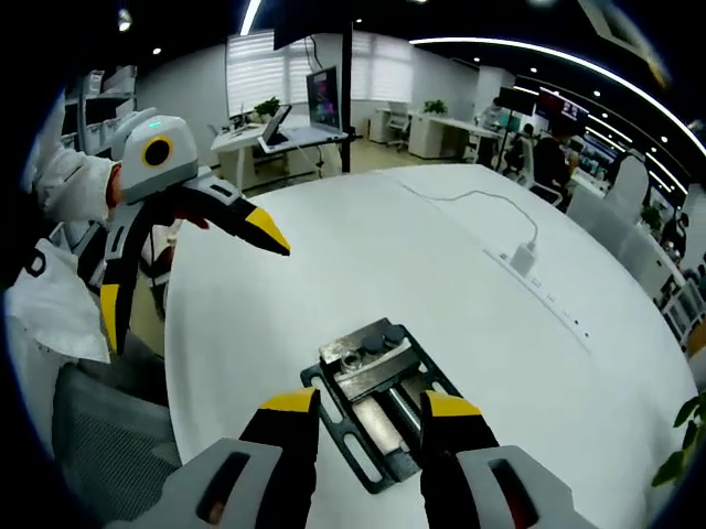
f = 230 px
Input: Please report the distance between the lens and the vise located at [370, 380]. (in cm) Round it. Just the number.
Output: 19
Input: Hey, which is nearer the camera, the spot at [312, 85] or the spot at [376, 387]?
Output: spot at [376, 387]
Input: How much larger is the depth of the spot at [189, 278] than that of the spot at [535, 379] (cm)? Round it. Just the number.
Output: 10
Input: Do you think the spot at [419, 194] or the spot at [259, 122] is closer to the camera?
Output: spot at [419, 194]
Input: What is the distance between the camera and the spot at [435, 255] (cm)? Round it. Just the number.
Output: 39
